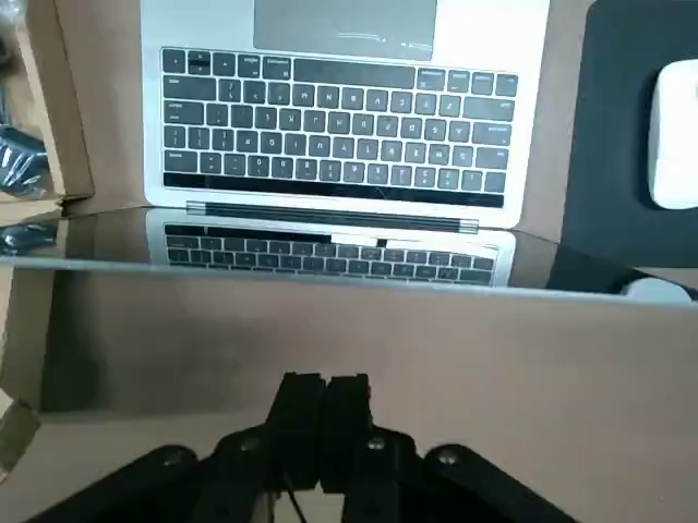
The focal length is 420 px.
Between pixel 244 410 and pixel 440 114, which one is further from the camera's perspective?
pixel 244 410

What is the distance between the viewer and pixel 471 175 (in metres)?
0.337

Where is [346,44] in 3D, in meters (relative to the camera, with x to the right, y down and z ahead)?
(-0.005, -0.168, 0.318)

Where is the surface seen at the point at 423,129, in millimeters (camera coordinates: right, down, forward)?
(56, -108, 331)

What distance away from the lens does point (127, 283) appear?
0.355 metres

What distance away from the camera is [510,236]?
311 millimetres

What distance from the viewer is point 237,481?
0.284 feet

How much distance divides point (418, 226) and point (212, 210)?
167 mm

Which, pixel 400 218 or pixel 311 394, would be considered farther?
pixel 400 218

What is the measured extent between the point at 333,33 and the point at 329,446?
0.997 feet

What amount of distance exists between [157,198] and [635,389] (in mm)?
448

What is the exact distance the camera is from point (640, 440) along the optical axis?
0.389m

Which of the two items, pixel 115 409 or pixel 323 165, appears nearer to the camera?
pixel 323 165

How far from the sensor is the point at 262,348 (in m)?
0.367

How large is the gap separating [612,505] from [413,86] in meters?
0.427

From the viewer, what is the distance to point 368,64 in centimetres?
32.0

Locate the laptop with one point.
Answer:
(341,114)

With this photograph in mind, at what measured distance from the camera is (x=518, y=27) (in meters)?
0.317
